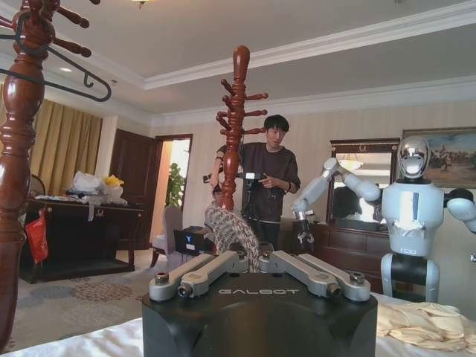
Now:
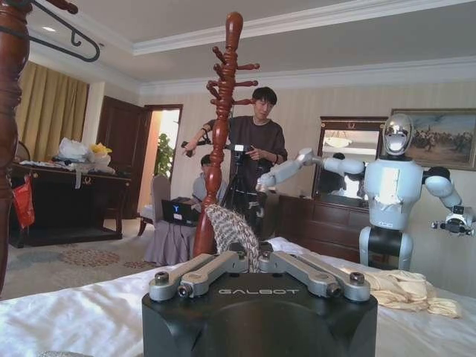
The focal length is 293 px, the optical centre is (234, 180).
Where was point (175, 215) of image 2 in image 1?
[187, 245]
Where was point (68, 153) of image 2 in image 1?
[81, 186]
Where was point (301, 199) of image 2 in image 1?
[316, 225]
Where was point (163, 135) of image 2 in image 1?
[174, 165]
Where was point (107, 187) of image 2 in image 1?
[119, 218]
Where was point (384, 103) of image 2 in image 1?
[394, 124]
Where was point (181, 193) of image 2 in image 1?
[193, 222]
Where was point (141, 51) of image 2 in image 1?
[152, 85]
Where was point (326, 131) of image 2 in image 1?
[337, 154]
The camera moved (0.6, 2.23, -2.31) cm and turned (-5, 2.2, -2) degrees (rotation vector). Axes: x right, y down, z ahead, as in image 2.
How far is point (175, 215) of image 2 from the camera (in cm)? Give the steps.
Same point in image 1: (187, 245)
Lens distortion: small
Without the rotation = (187, 245) rotated by (5, -2.2, 2) degrees = (174, 217)
Disparity in y = 217 − 215 = 2 px, too small to triangulate
Estimated depth ≈ 301.2 cm
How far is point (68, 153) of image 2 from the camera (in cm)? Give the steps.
Same point in image 1: (81, 186)
Lens distortion: small
Without the rotation = (81, 186) rotated by (5, -2.2, 2) degrees = (66, 155)
Disparity in x = 66 − 68 = -2 px, too small to triangulate
Estimated depth ≈ 320.1 cm
